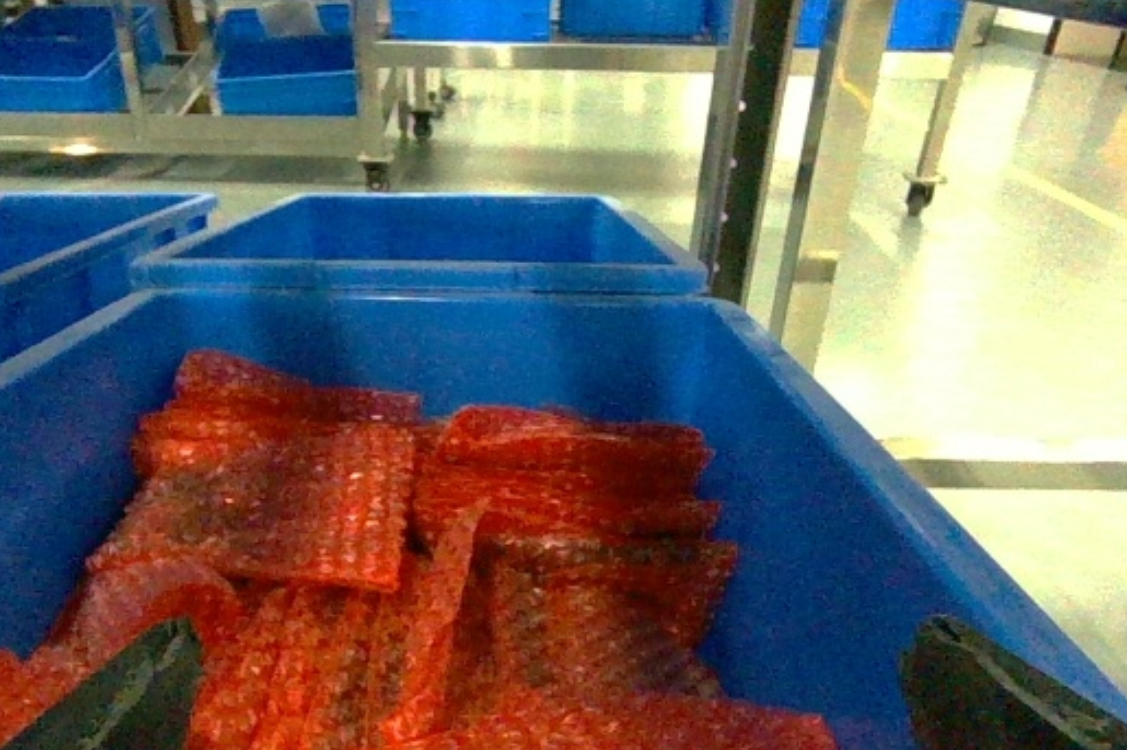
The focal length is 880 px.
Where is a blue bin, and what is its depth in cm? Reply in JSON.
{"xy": [565, 243], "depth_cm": 95.5}
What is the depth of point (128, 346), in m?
0.467
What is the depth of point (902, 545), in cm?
24.5
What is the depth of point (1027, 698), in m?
0.085
